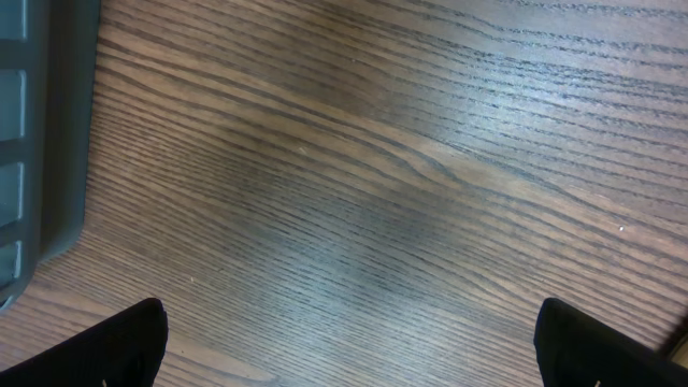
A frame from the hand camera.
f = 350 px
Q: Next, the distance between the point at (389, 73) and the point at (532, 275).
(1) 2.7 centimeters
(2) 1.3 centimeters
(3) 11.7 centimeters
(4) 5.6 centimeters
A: 3
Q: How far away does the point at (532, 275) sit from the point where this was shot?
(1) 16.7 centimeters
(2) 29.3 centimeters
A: 1
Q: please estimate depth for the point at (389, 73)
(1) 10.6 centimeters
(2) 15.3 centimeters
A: 2
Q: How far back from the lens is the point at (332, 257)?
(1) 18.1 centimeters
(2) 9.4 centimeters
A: 1
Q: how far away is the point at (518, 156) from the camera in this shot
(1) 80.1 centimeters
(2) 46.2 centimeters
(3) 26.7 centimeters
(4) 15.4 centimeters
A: 4
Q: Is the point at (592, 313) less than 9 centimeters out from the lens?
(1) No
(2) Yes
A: 1
